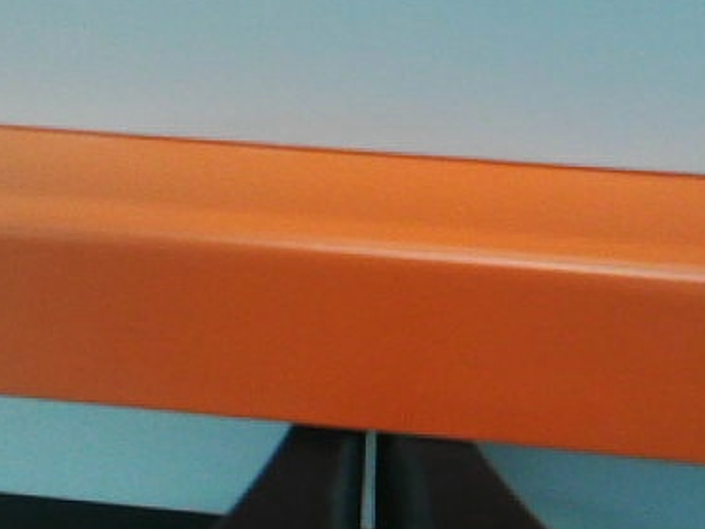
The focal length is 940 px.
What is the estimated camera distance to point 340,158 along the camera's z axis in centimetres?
10.9

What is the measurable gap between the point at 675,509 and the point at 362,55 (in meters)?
0.080

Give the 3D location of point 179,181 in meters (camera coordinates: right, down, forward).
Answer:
(-0.019, -0.009, 0.103)

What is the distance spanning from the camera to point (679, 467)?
5.36 inches

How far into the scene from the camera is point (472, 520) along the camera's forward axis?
0.082m

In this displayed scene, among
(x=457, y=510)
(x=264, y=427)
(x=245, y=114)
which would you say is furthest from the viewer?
(x=264, y=427)

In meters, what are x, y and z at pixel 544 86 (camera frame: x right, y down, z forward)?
(0.021, -0.019, 0.101)

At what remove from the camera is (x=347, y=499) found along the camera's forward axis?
0.091 meters

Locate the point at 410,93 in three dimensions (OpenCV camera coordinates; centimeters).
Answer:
(0.7, -1.9, 10.4)

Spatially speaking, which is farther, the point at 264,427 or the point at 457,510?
the point at 264,427

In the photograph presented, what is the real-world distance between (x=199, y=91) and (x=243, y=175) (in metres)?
0.012

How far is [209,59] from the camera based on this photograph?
0.349 feet

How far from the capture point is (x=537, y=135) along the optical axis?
0.104 meters

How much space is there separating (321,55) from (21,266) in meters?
0.039

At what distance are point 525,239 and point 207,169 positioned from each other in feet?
0.123

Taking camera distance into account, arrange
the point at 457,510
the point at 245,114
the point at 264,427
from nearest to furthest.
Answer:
the point at 457,510 → the point at 245,114 → the point at 264,427

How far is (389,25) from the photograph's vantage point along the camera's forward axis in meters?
0.100

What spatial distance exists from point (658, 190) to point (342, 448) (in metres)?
0.044

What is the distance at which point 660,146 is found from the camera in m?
0.103

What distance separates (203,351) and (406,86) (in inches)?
1.43

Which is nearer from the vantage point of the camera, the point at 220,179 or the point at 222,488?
the point at 220,179

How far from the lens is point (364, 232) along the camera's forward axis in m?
0.093
